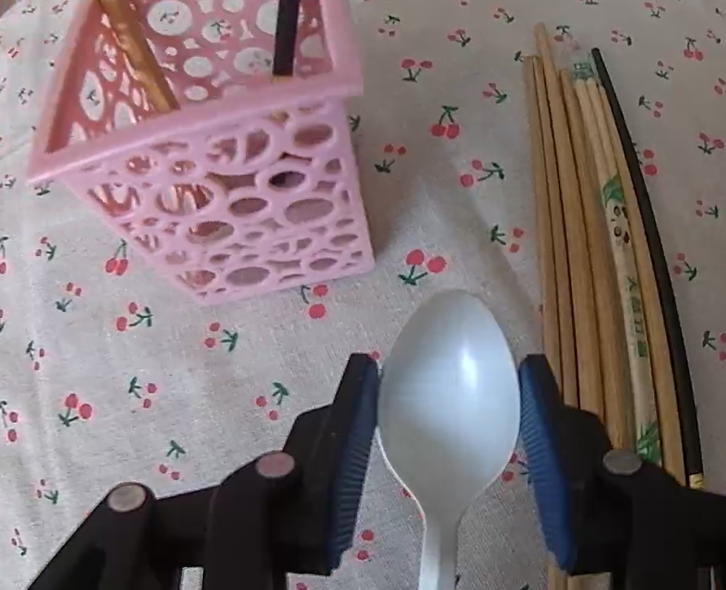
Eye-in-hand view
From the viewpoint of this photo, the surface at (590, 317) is 16.1 centimetres away.
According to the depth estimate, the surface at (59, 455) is 16.9 centimetres from the camera.
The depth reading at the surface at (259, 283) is 17.2 centimetres.
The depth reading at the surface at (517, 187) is 18.6 centimetres.
